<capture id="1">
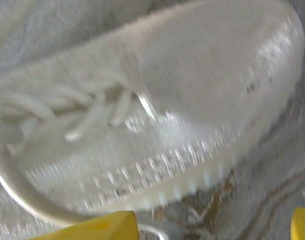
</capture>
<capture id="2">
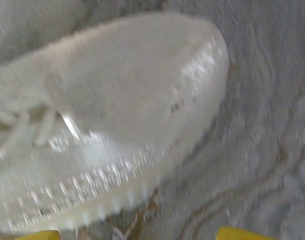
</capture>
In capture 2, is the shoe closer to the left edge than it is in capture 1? Yes
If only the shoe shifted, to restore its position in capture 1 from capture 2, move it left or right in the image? Right
